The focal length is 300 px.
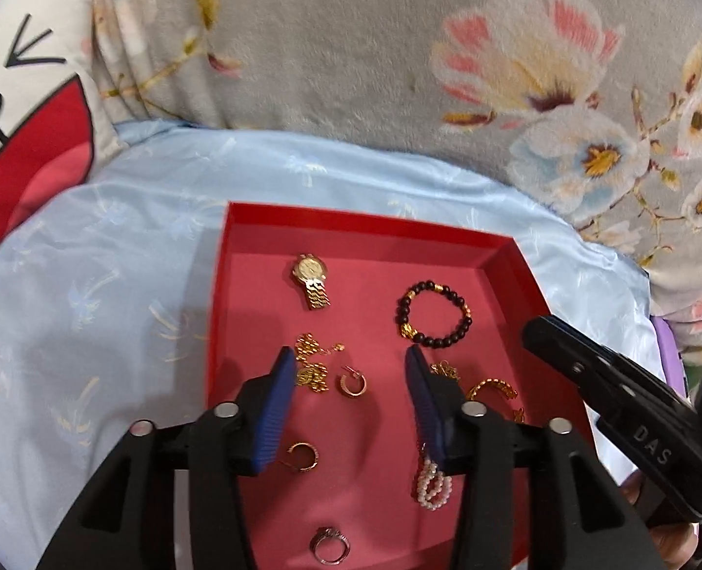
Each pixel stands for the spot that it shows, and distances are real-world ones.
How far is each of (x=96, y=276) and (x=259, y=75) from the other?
9.11 inches

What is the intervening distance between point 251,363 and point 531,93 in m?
0.345

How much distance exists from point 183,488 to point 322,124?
13.24 inches

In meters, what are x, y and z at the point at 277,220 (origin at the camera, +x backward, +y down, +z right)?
(-0.192, -0.042, -0.049)

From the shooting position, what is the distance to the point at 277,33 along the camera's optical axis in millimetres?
192

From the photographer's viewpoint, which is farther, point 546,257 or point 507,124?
point 546,257

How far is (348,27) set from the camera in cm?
19.0

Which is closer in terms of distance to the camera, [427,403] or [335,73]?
[427,403]

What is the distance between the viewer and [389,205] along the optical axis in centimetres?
26.4

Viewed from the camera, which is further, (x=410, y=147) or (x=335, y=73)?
(x=410, y=147)

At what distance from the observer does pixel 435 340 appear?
213 mm

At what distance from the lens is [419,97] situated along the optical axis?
0.824 feet

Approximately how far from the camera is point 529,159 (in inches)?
11.62

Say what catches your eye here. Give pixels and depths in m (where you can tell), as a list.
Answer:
- gold hoop earring [352, 382]
- gold bangle [493, 389]
- gold watch [311, 274]: 0.201 m
- silver ring [330, 545]
- white cat-face pillow [17, 118]
- gold chain [311, 369]

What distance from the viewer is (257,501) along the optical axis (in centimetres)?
12.3

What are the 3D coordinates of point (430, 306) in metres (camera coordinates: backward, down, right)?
(-0.232, 0.018, 0.063)

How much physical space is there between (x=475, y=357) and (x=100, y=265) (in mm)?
295

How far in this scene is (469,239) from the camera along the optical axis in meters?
0.239
